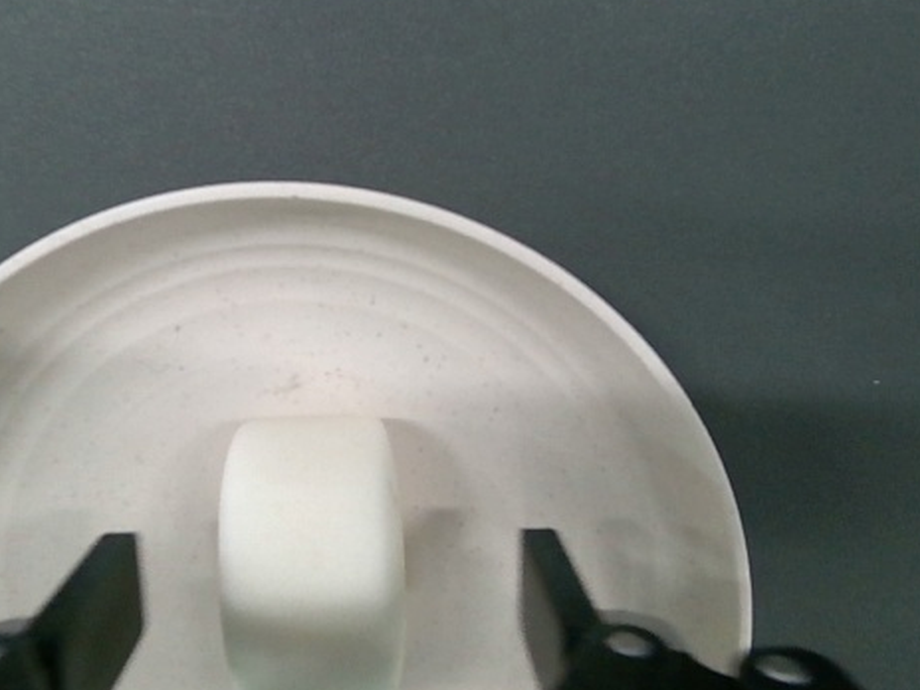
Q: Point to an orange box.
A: No orange box in view, so I can't say.
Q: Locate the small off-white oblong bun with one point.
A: [312, 560]
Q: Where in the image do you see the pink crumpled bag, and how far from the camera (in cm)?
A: The camera can't see the pink crumpled bag from here.
